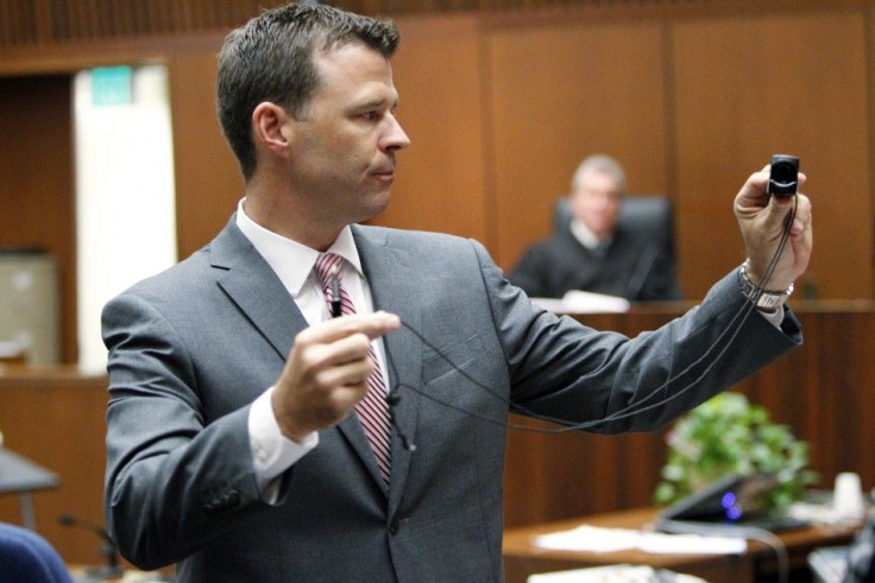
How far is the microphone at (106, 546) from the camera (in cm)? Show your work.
Opposite edges: (73, 514), (107, 580)
True size across the view ≈ 21.4 cm
Size in the image = √((107 - 73)² + (580 - 514)²) = 74 px
Focal length ≈ 2700 px
Distance = focal length × true size / size in the image = 2700 × 21.4 / 74 = 780.8 cm
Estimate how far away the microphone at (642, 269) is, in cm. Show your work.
Opposite edges: (651, 244), (633, 300)
True size across the view ≈ 26.8 cm
Size in the image = √((651 - 633)² + (300 - 244)²) = 59 px
Distance = focal length × true size / size in the image = 2700 × 26.8 / 59 = 1226.4 cm
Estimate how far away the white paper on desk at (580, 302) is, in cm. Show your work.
Opposite edges: (531, 302), (629, 302)
True size across the view ≈ 37.4 cm
Size in the image = 629 - 531 = 98 px
Distance = focal length × true size / size in the image = 2700 × 37.4 / 98 = 1030.4 cm
